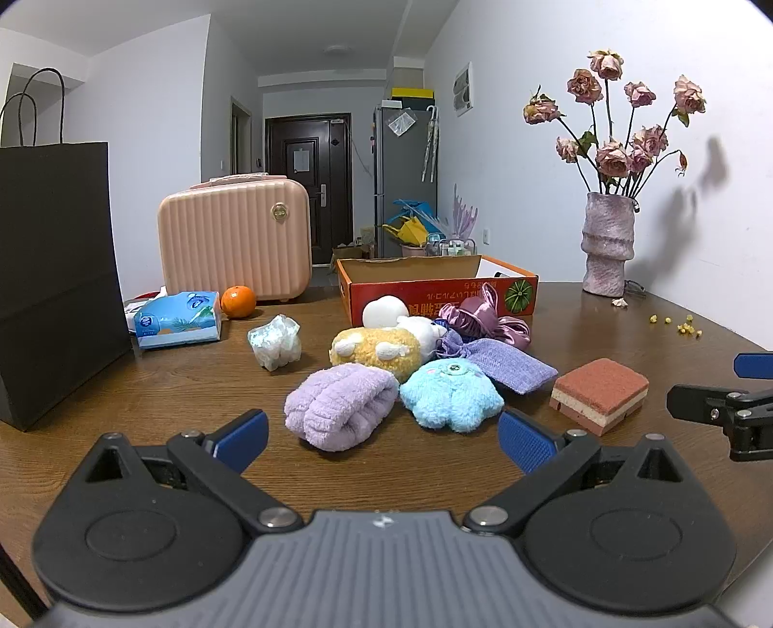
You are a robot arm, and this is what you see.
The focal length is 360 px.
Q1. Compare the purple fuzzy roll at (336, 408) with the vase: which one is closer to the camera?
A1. The purple fuzzy roll.

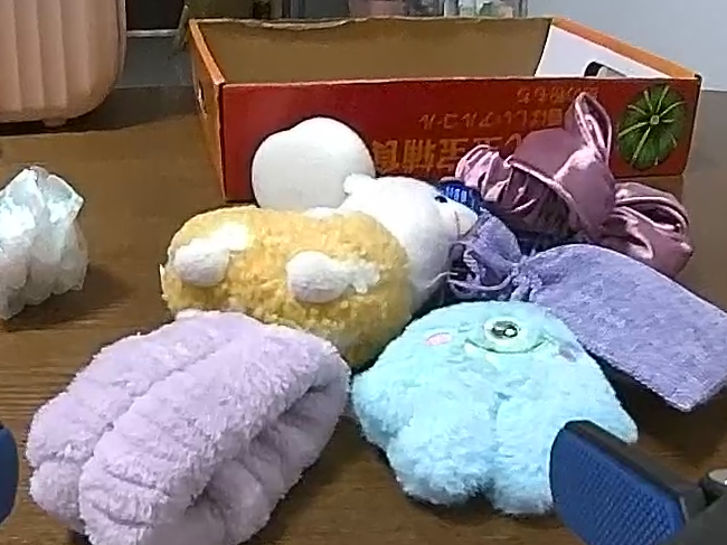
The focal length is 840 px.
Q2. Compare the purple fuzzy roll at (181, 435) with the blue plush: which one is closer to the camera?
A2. The purple fuzzy roll.

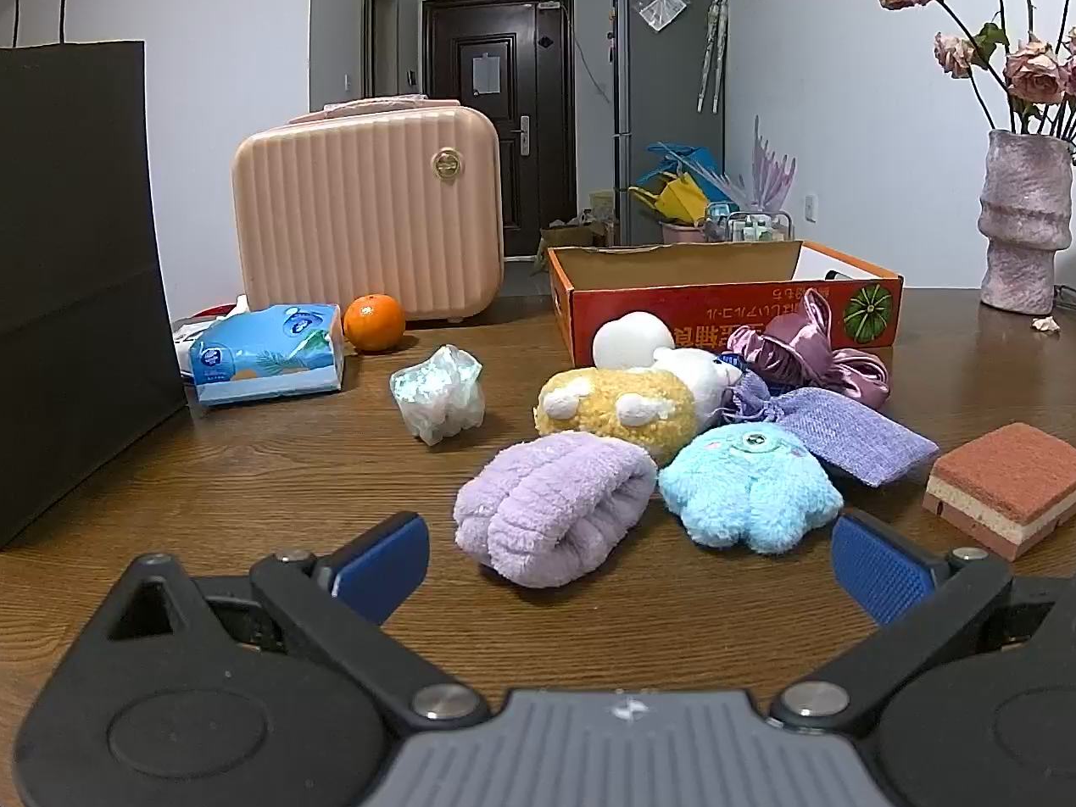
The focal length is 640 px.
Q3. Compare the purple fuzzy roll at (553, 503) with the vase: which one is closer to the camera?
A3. The purple fuzzy roll.

